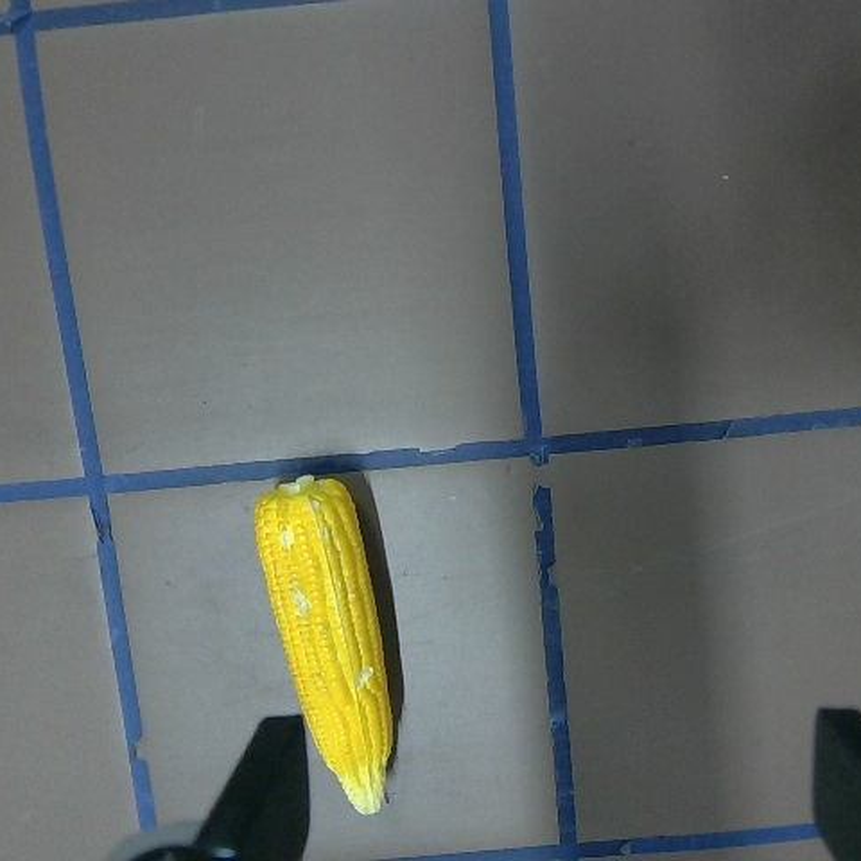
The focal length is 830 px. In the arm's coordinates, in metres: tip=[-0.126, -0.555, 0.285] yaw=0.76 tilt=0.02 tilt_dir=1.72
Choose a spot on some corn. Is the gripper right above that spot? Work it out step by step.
Corn: at (311, 547)
Going straight down, the gripper lands at: (510, 487)
Error right in the image: about -0.100 m
Error up in the image: about -0.021 m
Image right, in the arm's axes = (cos(yaw), sin(yaw)) = (cos(0.76), sin(0.76)) = (0.725, 0.689)
Image up, in the arm's axes = (-sin(yaw), cos(yaw)) = (-0.689, 0.725)
Move = error right * image right + error up * image up = -0.100 * (0.725, 0.689) + (-0.021) * (-0.689, 0.725) = (-0.058, -0.084) m
Target = tip + move = (-0.126, -0.555) + (-0.058, -0.084) = (-0.184, -0.639) m
Length of the move = sqrt((-0.058)^2 + (-0.084)^2) = 0.102 m
Lined up (within 0.02 m)? 0.102 >= 0.02, so no
